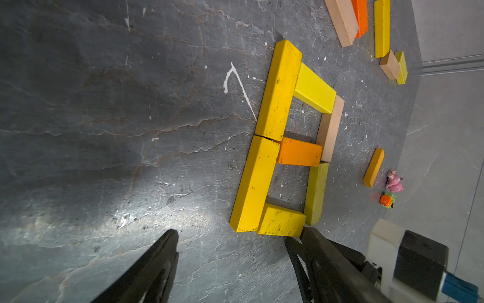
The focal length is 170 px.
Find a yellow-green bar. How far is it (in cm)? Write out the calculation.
Location: (288, 56)
Edge pixels: (265, 86), (293, 93)
Size in pixels = √((293 − 265)² + (93 − 86)²) = 29 px
True size ≈ 3.1 cm
Distance = focal length × true size ÷ size in pixels = 170 × 3.1 ÷ 29 = 18.2 cm
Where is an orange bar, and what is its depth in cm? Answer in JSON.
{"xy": [298, 153], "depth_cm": 20.4}
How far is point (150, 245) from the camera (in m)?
0.130
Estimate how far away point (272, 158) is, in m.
0.178
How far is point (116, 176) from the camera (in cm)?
11.1
